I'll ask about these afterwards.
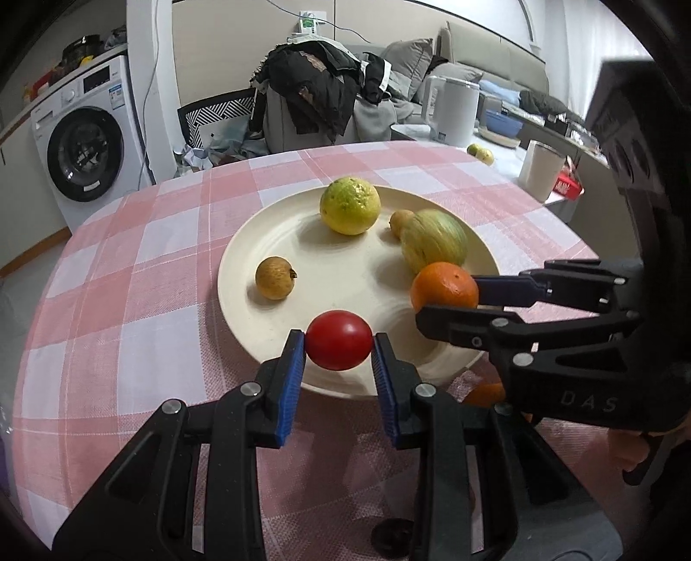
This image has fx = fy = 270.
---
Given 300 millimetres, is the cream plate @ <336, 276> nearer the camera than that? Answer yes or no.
yes
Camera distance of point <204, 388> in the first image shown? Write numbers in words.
one hundred thirty-three millimetres
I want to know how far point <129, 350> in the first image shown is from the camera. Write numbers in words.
one hundred forty-four millimetres
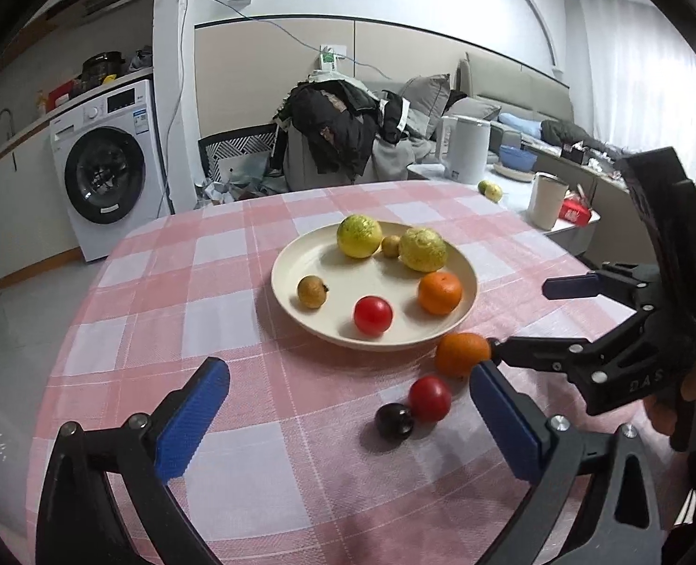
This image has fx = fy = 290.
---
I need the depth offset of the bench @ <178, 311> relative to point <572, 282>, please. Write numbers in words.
sixty-nine millimetres
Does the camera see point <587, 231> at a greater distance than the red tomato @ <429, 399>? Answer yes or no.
yes
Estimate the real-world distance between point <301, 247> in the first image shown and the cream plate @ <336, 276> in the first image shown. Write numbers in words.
forty-one millimetres
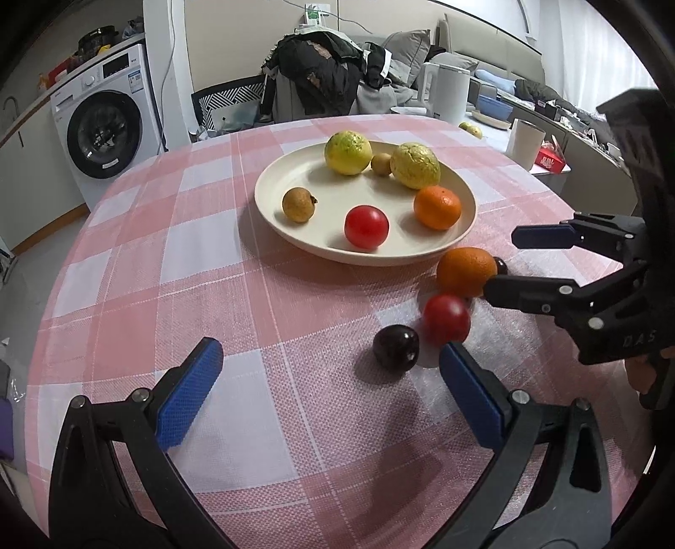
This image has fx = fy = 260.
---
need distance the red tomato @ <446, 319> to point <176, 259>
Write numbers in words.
two hundred five millimetres
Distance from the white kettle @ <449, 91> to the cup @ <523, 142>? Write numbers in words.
three hundred thirty-three millimetres
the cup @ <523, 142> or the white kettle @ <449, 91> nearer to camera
the cup
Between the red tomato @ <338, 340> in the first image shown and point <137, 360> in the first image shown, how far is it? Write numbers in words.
one hundred forty-eight millimetres
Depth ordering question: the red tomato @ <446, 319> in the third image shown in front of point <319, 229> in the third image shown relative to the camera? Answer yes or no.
yes
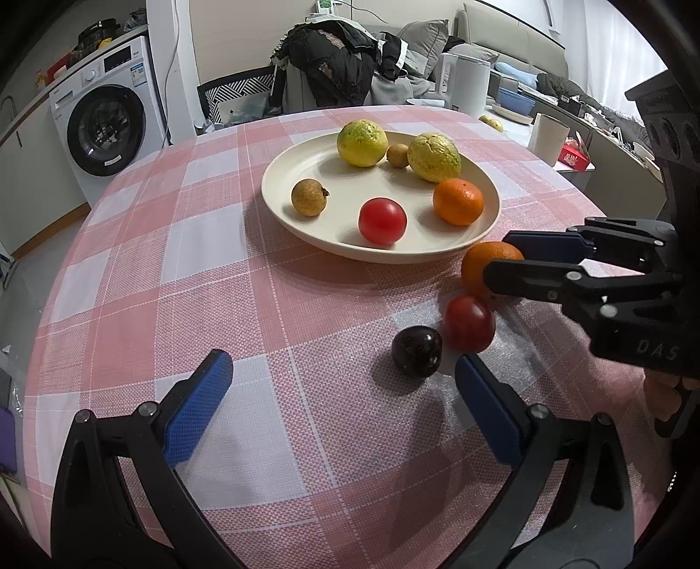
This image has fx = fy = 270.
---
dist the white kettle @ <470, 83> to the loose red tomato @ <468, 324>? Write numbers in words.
eight hundred eighty millimetres
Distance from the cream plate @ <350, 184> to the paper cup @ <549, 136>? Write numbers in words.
six hundred five millimetres
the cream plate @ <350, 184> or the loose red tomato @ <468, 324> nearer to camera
the loose red tomato
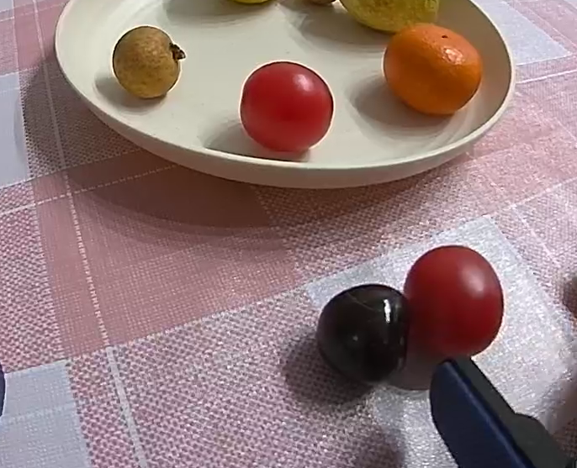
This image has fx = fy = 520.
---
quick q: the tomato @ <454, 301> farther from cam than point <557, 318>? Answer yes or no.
no
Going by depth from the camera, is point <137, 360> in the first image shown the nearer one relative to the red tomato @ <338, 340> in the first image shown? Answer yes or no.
no
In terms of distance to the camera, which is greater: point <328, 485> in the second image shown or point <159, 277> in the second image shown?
point <159, 277> in the second image shown
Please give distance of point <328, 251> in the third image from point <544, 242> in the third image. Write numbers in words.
one hundred sixty-eight millimetres
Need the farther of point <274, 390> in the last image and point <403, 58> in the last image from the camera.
point <403, 58> in the last image
